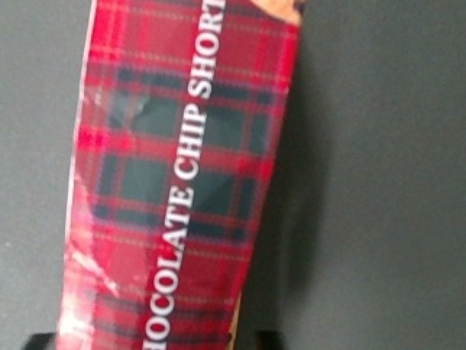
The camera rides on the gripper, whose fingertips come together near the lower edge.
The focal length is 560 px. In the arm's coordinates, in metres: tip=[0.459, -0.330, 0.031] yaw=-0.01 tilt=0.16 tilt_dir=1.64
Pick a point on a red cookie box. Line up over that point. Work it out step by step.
Red cookie box: at (184, 175)
Where the gripper would land: (150, 349)
Offset right in the picture: about 0.011 m
Offset up in the picture: about 0.051 m
Picture right, in the arm's axes = (cos(yaw), sin(yaw)) = (cos(-0.01), sin(-0.01)) = (1.000, -0.010)
Picture up, in the arm's axes = (-sin(yaw), cos(yaw)) = (0.010, 1.000)
Move = offset right * picture right + offset up * picture up = 0.011 * (1.000, -0.010) + 0.051 * (0.010, 1.000) = (0.012, 0.051) m
Goal = tip + move = (0.459, -0.330) + (0.012, 0.051) = (0.471, -0.279) m
Distance to move = sqrt(0.012^2 + 0.051^2) = 0.052 m
Lined up before the move (within 0.02 m)? 0.052 >= 0.02, so no
